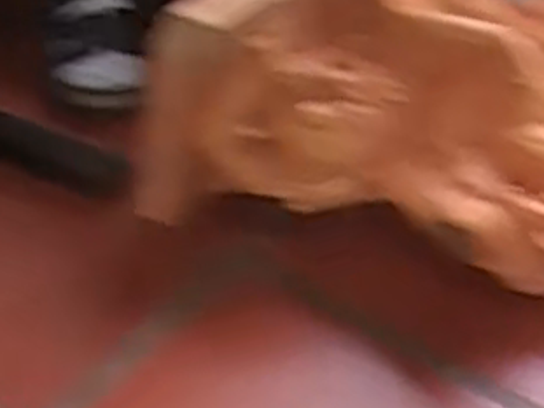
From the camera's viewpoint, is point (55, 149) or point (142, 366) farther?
point (55, 149)

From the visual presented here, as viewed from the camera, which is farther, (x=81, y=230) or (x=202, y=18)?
(x=81, y=230)

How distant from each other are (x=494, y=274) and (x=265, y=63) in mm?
255

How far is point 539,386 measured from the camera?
86.5cm

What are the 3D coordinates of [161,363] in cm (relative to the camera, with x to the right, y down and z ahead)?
(-8.7, 12.5, 85.0)

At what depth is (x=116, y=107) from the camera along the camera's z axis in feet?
3.401

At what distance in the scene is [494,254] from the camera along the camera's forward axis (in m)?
0.863

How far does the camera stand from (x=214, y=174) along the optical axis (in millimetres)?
891

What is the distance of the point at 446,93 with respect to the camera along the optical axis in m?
0.894

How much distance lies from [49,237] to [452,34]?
1.250 ft

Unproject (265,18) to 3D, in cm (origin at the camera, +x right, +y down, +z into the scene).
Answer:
(-0.6, -14.9, 85.2)

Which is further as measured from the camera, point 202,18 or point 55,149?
point 55,149

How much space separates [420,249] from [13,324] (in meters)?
0.338

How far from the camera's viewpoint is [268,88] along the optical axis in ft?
2.763

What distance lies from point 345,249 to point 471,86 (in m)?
0.174

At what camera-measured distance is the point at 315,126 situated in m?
0.866

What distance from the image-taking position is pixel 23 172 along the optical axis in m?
0.949

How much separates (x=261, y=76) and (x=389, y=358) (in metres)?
0.249

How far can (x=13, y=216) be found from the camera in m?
0.920

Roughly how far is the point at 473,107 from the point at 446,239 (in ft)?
0.382

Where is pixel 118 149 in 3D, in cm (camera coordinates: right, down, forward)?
(-14.2, -5.0, 98.6)
